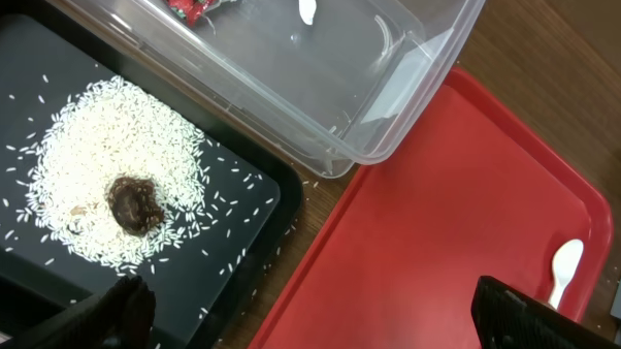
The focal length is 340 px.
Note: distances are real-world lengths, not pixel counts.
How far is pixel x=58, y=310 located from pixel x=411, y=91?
Roughly 29.8cm.
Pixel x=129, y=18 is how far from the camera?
Roughly 26.6cm.
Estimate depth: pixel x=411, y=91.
Roughly 23.1cm.
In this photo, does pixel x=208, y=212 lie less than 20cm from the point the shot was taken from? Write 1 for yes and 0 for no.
0
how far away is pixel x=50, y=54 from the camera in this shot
Roughly 25.4cm.
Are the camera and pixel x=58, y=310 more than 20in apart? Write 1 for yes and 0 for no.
0
